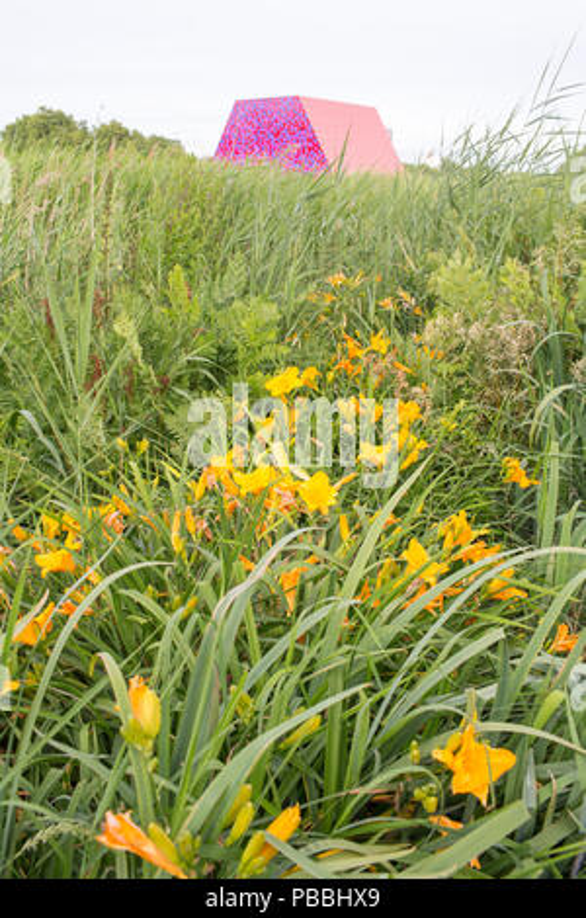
the flower bud near (145,708) camera range (m) = 0.99
the orange daylily flower near (135,842) camera range (m) = 0.94
the spot at (104,709) camera range (m) = 1.28
the spot at (258,532) camera range (m) = 1.46
